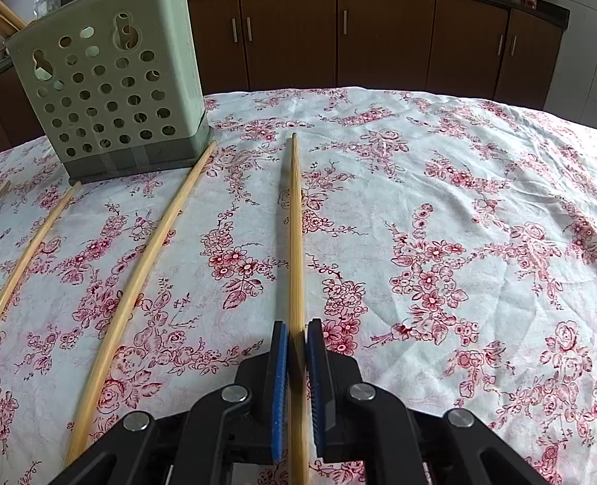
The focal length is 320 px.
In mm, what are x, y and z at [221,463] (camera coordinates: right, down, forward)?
(-15, 44, 52)

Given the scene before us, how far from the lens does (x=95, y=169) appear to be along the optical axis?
0.698ft

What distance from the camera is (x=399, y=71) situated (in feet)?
3.916

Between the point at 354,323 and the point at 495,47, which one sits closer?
the point at 354,323

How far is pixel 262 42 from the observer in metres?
1.099

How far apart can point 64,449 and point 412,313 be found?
17.0 centimetres

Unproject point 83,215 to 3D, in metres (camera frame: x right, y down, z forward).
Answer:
(-0.153, -0.020, 0.190)

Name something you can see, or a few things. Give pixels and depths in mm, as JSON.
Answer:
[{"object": "flowered tablecloth", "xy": [505, 237], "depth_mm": 163}]

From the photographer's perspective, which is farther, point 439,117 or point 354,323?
point 439,117

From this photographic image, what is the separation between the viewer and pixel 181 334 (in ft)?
0.428

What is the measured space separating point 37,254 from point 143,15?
0.555ft

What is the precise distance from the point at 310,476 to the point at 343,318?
0.068 m

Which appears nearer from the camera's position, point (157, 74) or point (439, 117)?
point (157, 74)

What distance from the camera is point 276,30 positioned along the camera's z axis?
41.89 inches

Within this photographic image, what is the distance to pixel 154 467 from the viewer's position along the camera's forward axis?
5.4 cm

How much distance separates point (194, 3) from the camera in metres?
0.944

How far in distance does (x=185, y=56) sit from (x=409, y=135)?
0.594 ft

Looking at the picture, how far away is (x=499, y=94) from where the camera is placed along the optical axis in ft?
3.993
